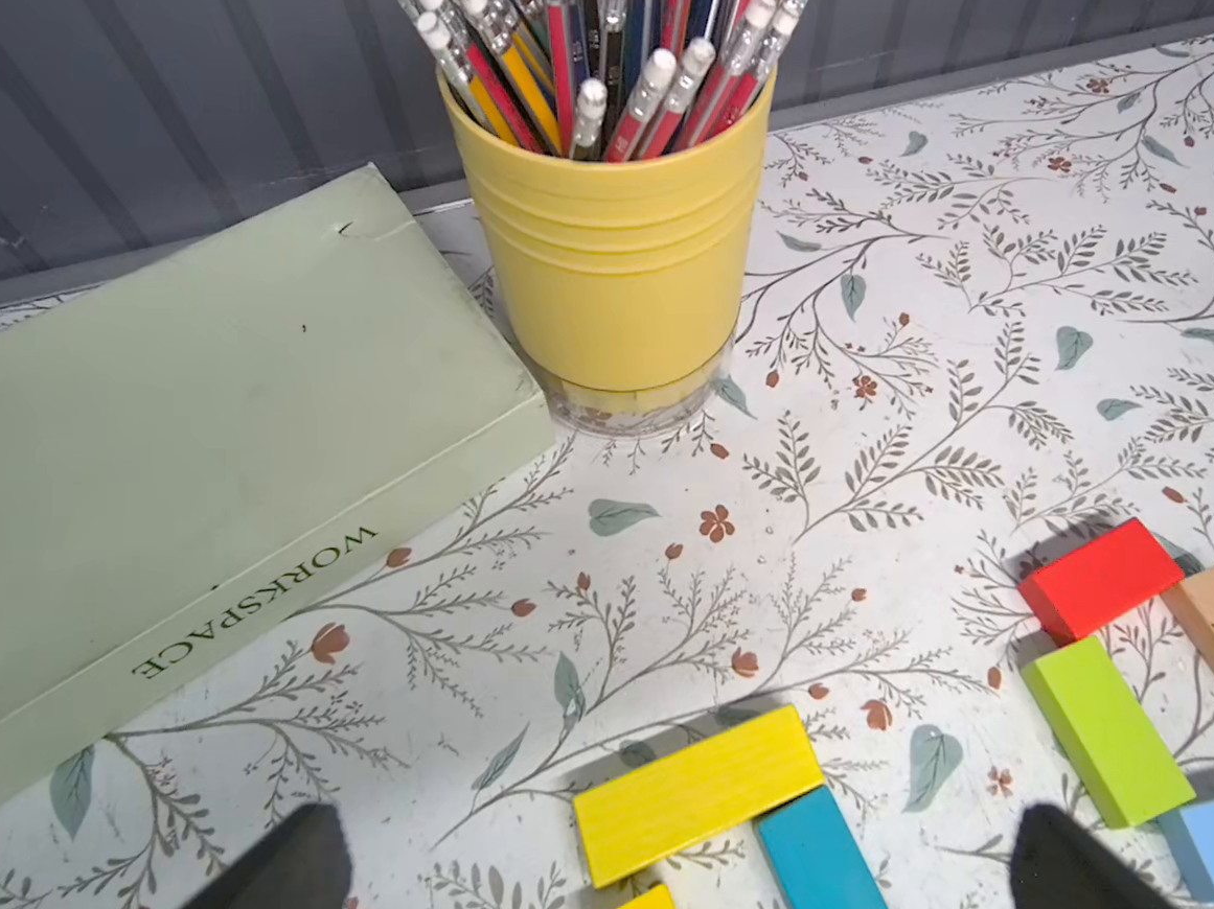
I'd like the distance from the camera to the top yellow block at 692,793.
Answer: 256 mm
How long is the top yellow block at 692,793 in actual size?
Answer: 89 mm
